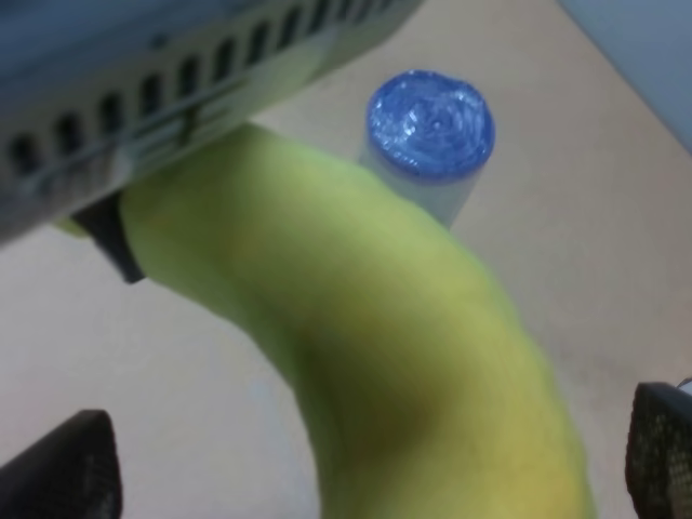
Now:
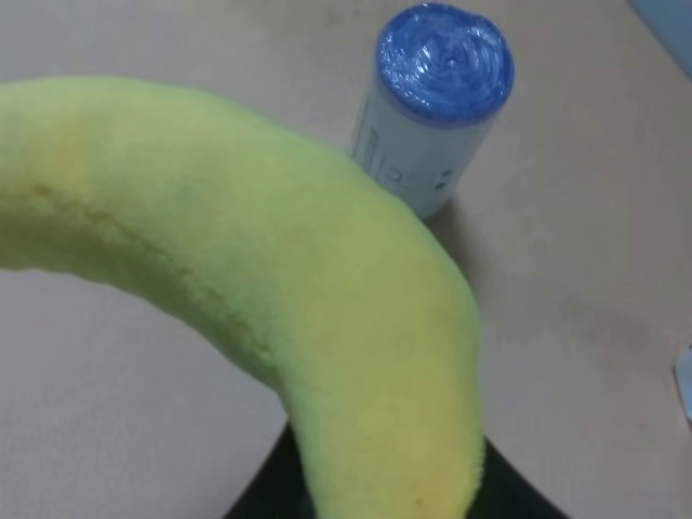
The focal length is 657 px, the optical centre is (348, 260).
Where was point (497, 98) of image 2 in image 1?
[480, 156]
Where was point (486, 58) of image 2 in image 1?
[468, 120]
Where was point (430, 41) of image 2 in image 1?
[417, 106]
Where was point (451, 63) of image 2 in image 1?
[436, 125]
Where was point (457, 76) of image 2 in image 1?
[443, 137]
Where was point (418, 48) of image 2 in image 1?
[406, 112]
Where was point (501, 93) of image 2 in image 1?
[483, 152]
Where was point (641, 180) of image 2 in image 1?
[626, 224]
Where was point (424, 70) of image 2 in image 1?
[411, 133]
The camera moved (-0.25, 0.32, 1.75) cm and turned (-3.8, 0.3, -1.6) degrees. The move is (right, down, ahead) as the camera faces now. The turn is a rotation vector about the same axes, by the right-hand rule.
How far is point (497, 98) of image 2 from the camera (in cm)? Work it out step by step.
Same point in image 1: (480, 156)
Lens distortion: small
With the camera's turn undone = (480, 156) rotated by (3.8, -0.3, 1.6) degrees = (482, 115)
Shift in y = 115 − 98 = 17 px
Pixels from centre = 115 − 260 = -145 px
Depth = (focal length × move down − pixels from centre × move ahead) / shift = (657 × 0.32 − (-145) × 1.75) / 17 = (210.24 − (-253.75)) / 17 = 463.99 / 17 = 27.3 cm
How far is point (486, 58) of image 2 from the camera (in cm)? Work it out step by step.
Same point in image 1: (468, 120)
Lens distortion: small
With the camera's turn undone = (468, 120) rotated by (3.8, -0.3, 1.6) degrees = (471, 77)
Shift in y = 77 − 58 = 19 px
Pixels from centre = 77 − 260 = -183 px
Depth = (focal length × move down − pixels from centre × move ahead) / shift = (657 × 0.32 − (-183) × 1.75) / 19 = (210.24 − (-320.25)) / 19 = 530.49 / 19 = 27.9 cm
